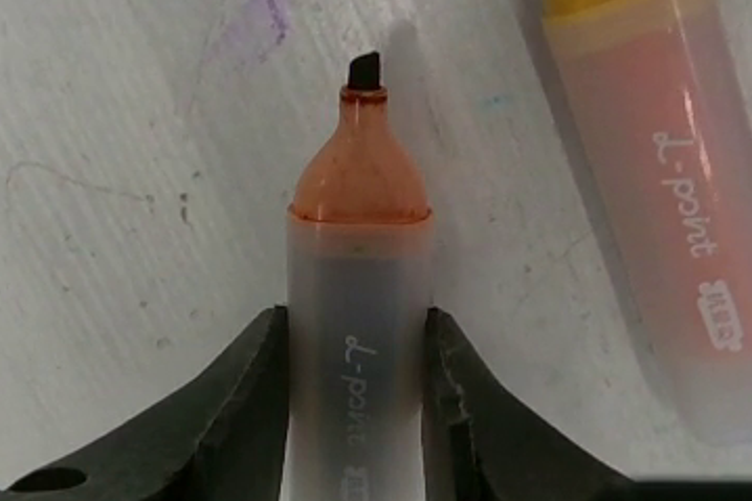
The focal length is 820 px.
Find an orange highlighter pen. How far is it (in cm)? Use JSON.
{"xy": [361, 221], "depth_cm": 12.7}
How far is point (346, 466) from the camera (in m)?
0.141
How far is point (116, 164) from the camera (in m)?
0.159
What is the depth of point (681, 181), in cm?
12.0
